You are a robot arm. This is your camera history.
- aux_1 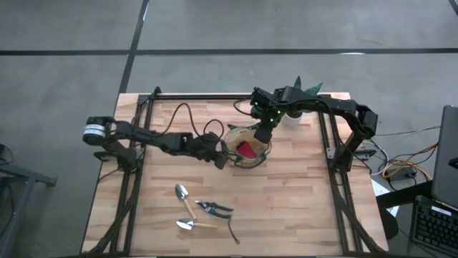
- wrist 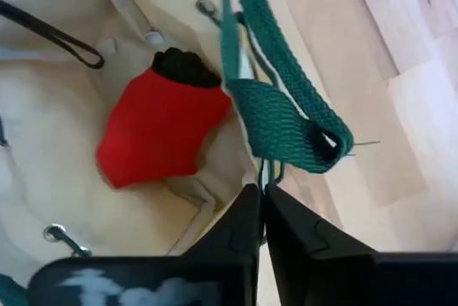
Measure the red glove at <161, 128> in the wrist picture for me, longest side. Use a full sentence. At its longest, the red glove at <161, 128> in the wrist picture measures roughly 10.3 cm.
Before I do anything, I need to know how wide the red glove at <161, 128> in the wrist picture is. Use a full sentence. Measured across, the red glove at <161, 128> in the wrist picture comes to 6.6 cm.
